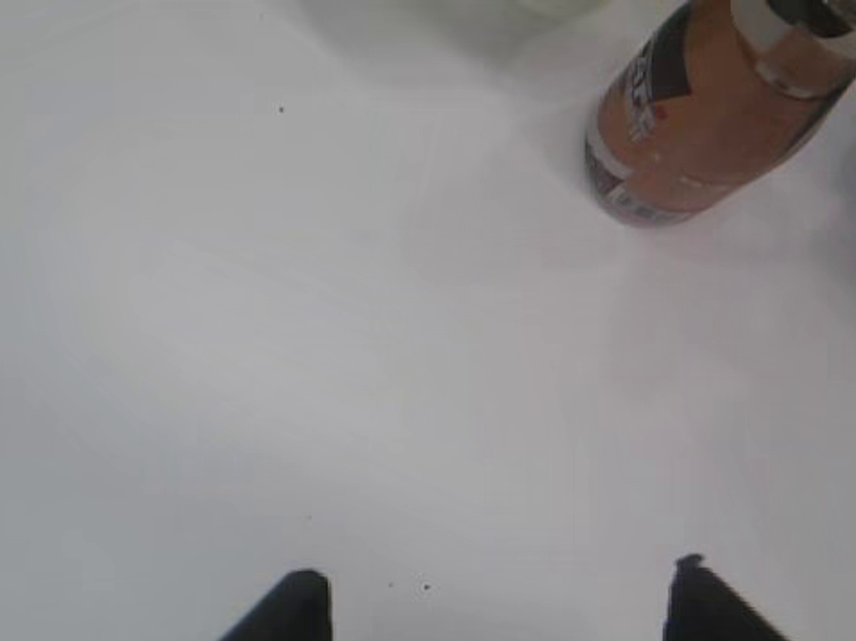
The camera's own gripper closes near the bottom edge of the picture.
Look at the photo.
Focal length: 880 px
> How far forward is the bottle at <736, 81>, measured from the fingertips along where the gripper points? Answer in inches. Digits only.
5.9
> Move the end effector until it points at the bottle at <736, 81> — how far in each direction, sideways and vertical? Answer in inches. Digits only. Positive means left and up.
[-2.5, 2.7]
